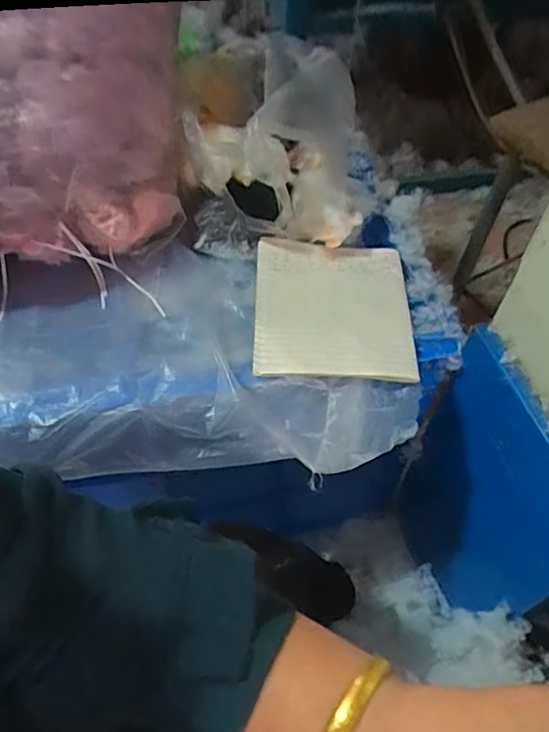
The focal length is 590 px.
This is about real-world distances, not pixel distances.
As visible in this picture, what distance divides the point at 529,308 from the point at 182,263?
0.394m

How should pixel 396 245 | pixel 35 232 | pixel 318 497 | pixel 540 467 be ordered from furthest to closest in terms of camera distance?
pixel 318 497, pixel 396 245, pixel 35 232, pixel 540 467

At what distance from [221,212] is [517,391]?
1.286ft

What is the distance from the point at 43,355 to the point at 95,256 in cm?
14.2

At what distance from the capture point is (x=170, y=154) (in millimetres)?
656

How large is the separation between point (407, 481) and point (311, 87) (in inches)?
22.89

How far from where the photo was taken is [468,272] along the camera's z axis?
1.248 m

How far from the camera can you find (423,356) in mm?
642

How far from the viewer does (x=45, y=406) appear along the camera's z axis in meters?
0.567

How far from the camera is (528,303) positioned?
0.560 meters

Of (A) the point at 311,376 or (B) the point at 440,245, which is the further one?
(B) the point at 440,245

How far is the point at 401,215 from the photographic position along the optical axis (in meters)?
0.749

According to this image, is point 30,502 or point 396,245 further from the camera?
point 396,245

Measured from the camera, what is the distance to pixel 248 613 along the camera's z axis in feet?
0.871

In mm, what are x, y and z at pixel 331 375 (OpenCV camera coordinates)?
(59, 10, 602)

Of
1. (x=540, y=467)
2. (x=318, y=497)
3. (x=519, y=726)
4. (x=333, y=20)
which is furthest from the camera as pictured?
(x=333, y=20)

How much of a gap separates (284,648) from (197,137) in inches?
20.68

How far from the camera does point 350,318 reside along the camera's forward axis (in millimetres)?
653

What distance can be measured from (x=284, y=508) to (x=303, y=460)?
33.0cm

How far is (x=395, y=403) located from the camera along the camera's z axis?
2.006ft

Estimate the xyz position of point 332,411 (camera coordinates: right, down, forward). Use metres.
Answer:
(0.060, 0.047, 0.610)

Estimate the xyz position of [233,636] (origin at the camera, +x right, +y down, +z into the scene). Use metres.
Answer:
(-0.018, 0.120, 0.260)

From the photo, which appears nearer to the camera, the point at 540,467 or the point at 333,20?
the point at 540,467
